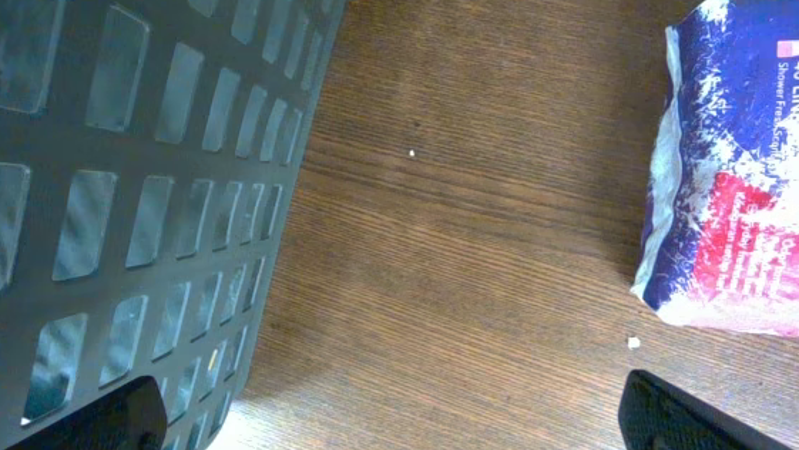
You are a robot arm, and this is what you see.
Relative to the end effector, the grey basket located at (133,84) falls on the left.
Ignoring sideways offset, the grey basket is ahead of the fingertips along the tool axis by 46 mm.
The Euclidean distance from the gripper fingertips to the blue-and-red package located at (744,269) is 156 mm.
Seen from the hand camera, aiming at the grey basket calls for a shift up.
